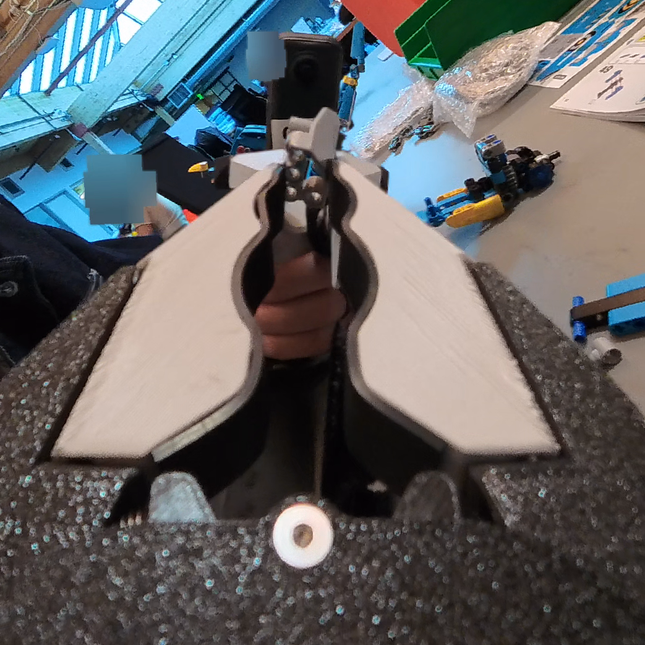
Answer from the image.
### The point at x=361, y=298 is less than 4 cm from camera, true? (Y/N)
N.

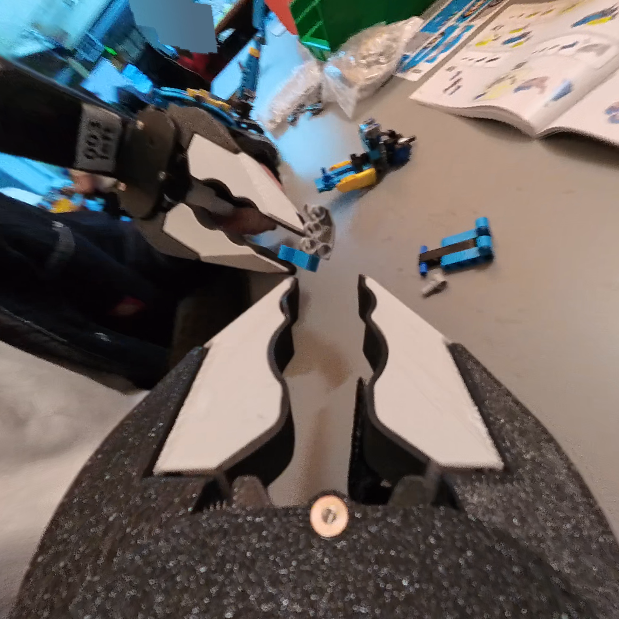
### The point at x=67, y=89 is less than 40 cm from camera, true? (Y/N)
Y.

